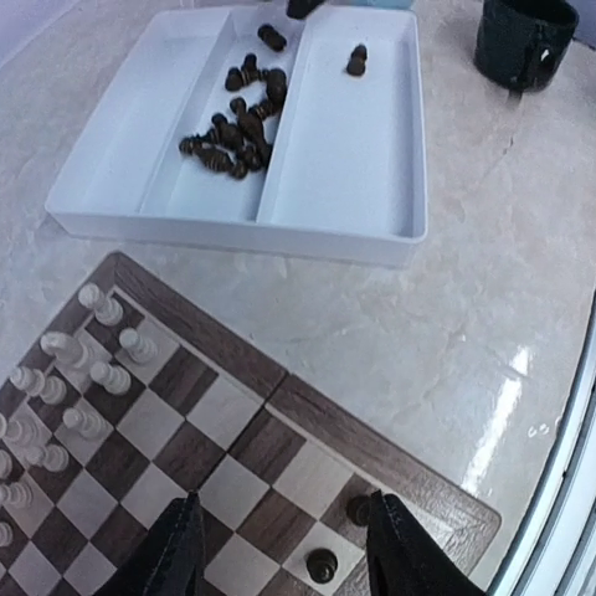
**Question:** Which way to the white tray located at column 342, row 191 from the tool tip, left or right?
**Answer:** Right

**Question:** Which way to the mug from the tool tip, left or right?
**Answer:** Right

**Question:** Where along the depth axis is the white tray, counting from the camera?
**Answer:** Approximately 305mm

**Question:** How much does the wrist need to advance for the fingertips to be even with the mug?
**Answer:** Approximately 288mm

